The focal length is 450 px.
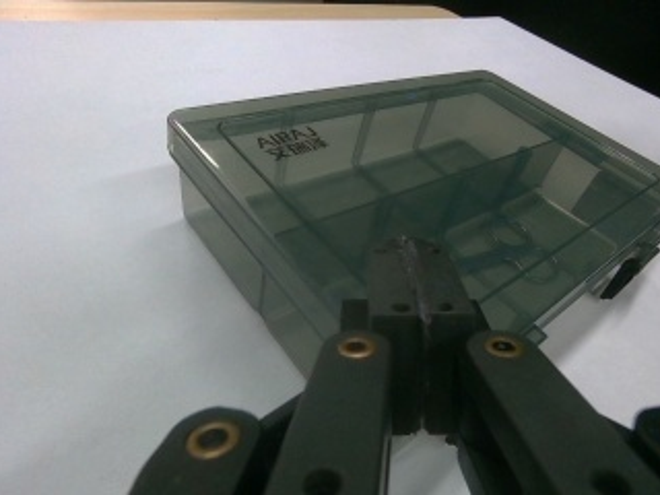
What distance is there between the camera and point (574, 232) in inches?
9.26

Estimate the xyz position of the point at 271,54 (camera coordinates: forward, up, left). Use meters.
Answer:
(0.334, 0.143, 0.043)

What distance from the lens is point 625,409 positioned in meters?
0.16

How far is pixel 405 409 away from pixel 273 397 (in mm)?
77

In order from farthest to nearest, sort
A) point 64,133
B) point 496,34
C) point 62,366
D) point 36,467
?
point 496,34 → point 64,133 → point 62,366 → point 36,467

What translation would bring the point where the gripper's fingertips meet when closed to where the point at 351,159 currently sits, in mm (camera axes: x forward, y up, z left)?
(128, 55, 5)

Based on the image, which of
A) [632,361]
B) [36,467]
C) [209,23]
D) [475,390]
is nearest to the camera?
[475,390]

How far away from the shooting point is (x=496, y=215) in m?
0.23

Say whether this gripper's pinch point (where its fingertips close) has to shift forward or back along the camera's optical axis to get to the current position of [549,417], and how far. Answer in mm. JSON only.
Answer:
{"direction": "back", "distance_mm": 62}

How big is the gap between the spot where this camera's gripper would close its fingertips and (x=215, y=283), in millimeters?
83

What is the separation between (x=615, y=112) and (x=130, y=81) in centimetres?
40.0

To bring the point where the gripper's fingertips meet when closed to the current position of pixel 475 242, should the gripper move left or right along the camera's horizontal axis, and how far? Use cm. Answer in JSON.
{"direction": "right", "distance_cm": 5.4}

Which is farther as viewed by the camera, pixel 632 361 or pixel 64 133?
pixel 64 133

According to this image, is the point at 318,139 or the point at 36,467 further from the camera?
the point at 318,139

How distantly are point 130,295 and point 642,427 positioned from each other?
152mm

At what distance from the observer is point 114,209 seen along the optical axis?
0.617 feet

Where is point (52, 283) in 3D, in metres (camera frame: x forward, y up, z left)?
(0.158, -0.012, 0.094)

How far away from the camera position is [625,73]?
2.779 ft

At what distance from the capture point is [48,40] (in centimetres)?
28.2

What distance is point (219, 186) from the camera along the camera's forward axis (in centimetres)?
14.8

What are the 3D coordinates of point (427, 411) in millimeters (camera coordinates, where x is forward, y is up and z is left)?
(75, -28, -17)

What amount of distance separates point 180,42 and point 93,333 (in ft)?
0.80

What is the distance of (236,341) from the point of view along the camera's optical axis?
0.15 metres

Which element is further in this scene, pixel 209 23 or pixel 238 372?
pixel 209 23

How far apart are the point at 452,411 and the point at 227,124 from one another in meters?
0.15

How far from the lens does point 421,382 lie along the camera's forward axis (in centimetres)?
7.4

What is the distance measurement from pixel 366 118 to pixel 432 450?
6.28 inches
